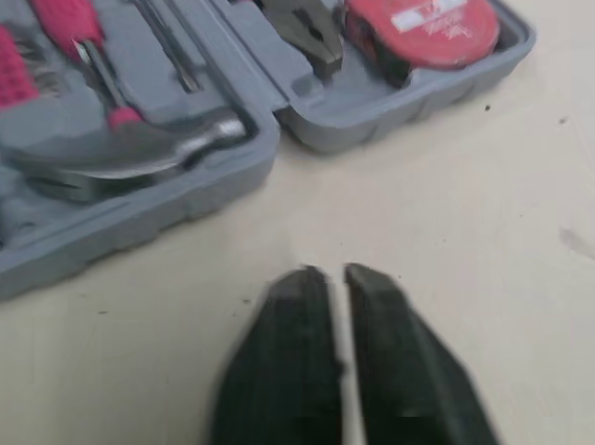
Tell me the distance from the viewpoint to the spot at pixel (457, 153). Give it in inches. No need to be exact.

7 inches

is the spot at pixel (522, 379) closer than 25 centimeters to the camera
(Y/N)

Y

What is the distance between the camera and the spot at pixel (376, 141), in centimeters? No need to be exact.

17 centimeters

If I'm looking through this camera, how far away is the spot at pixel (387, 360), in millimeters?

65 millimeters

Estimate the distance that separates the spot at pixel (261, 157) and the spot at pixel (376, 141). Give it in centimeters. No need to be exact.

6 centimeters

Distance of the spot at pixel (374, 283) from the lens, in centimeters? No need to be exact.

8 centimeters

